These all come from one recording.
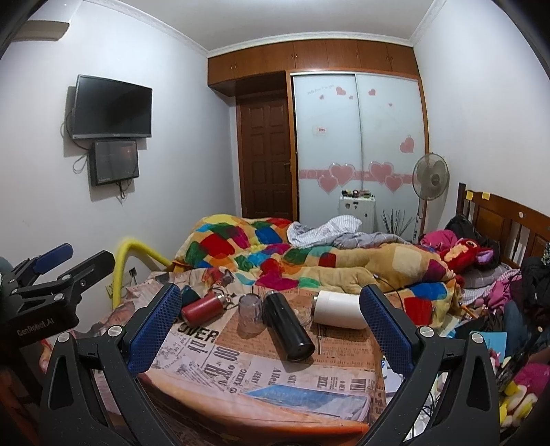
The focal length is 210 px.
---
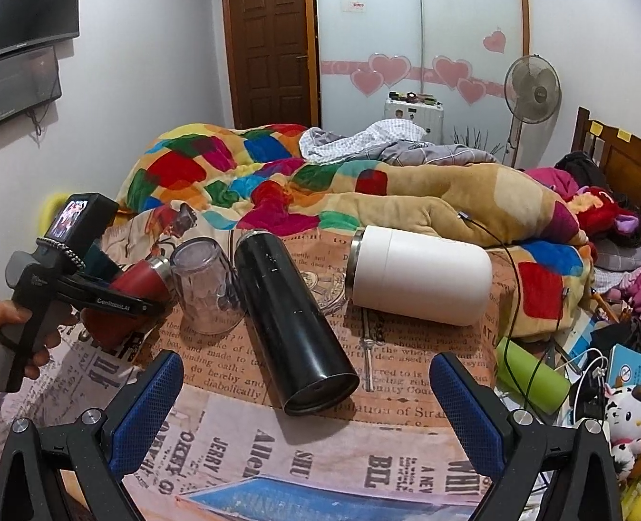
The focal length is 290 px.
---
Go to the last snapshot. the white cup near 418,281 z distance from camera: 25.1 cm.
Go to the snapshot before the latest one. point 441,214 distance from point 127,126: 280.7 cm.
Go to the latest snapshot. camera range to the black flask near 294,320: 22.9 cm.
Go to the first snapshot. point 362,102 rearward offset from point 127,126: 67.2 cm.
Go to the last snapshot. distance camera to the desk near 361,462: 18.9 cm.
